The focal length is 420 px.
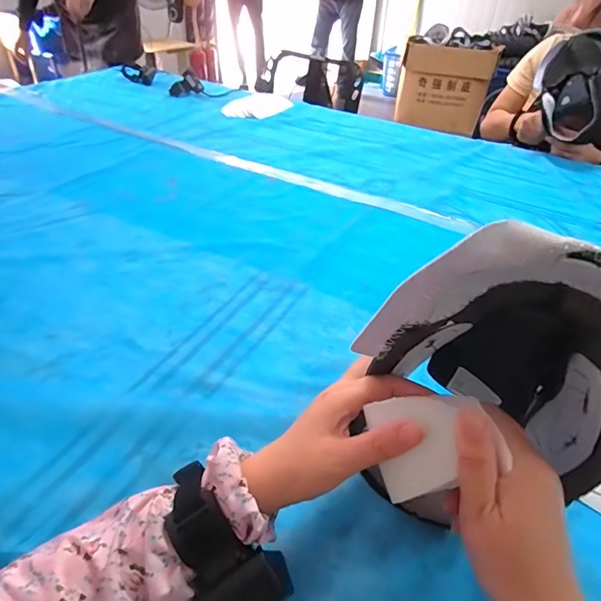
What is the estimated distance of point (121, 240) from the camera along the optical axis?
26.01 inches

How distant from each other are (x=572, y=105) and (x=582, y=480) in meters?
0.92

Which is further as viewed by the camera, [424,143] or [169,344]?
[424,143]

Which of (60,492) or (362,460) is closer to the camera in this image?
(362,460)

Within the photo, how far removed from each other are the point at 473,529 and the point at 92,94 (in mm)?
1495

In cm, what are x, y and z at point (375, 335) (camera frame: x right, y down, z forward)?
(4.6, 2.2, 26.3)

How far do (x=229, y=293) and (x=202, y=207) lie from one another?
0.23 m

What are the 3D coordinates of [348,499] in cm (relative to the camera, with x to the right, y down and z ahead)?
(4.2, 17.3, 36.7)

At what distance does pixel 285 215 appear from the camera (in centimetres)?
74.1

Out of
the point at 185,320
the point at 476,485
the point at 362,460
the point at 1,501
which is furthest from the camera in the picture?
the point at 185,320

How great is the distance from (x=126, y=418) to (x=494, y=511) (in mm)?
344

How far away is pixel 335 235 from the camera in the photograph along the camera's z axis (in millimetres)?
716

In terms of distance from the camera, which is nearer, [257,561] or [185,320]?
[257,561]

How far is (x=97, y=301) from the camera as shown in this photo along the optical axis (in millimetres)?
550

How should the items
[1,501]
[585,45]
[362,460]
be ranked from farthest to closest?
[585,45], [1,501], [362,460]

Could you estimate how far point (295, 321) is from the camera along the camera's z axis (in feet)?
1.78

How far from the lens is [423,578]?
0.33 metres

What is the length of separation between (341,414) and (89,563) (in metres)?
0.18

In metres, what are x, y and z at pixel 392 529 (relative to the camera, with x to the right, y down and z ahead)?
(0.077, 0.190, 0.352)

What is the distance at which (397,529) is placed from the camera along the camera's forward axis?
352mm

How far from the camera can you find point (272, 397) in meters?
0.45

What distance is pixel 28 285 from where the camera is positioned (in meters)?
0.58

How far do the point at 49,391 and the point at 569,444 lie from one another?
47.7 cm
